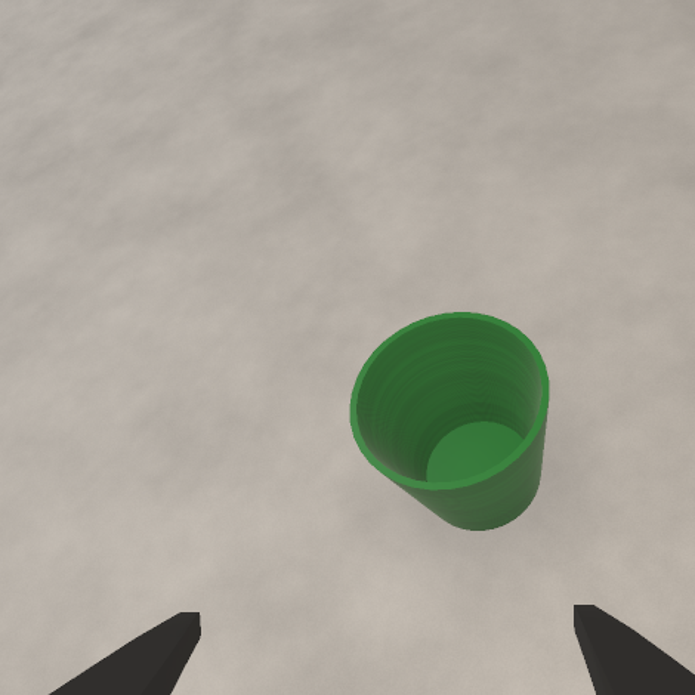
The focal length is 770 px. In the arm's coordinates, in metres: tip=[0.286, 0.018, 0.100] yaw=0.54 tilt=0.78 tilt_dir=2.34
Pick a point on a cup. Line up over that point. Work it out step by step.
Cup: pixel (456, 416)
Where the gripper would land, going straight down: below the picture
Error right in the picture ≈ -0.019 m
Error up in the picture ≈ 0.147 m
Picture right, in the arm's axes = (cos(yaw), sin(yaw)) = (cos(0.54), sin(0.54)) = (0.858, 0.514)
Picture up, in the arm's axes = (-sin(yaw), cos(yaw)) = (-0.514, 0.858)
Move = error right · picture right + error up · picture up = -0.019 · (0.858, 0.514) + 0.147 · (-0.514, 0.858) = (-0.092, 0.116) m
New position = tip + move = (0.286, 0.018) + (-0.092, 0.116) = (0.194, 0.134) m
Length of the move = √((-0.092)² + 0.116²) = 0.148 m
Already lined up (within 0.02 m)? 0.148 ≥ 0.02, so no
